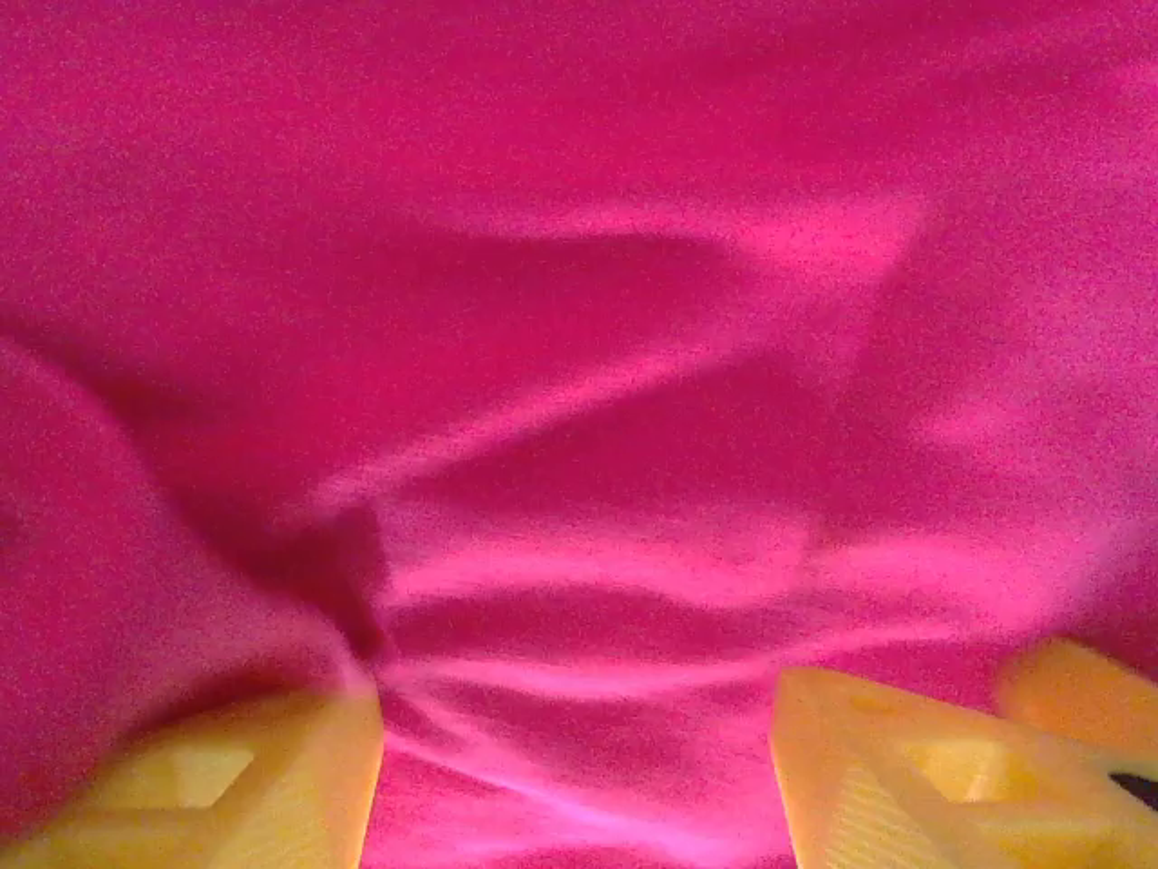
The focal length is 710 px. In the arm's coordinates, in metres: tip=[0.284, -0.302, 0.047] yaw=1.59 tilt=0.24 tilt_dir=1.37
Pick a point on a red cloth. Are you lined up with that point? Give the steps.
Red cloth: at (713, 335)
Where the gripper would land: (557, 651)
Offset right in the image ≈ 0.019 m
Offset up in the image ≈ 0.046 m
Image right, in the arm's axes = (cos(yaw), sin(yaw)) = (cos(1.59), sin(1.59)) = (-0.019, 1.000)
Image up, in the arm's axes = (-sin(yaw), cos(yaw)) = (-1.000, -0.019)
Move = offset right × image right + offset up × image up = 0.019 × (-0.019, 1.000) + 0.046 × (-1.000, -0.019) = (-0.046, 0.018) m
Target = tip + move = (0.284, -0.302) + (-0.046, 0.018) = (0.238, -0.284) m
Distance to move = √((-0.046)² + 0.018²) = 0.049 m
Lined up (within 0.02 m)? 0.049 ≥ 0.02, so no
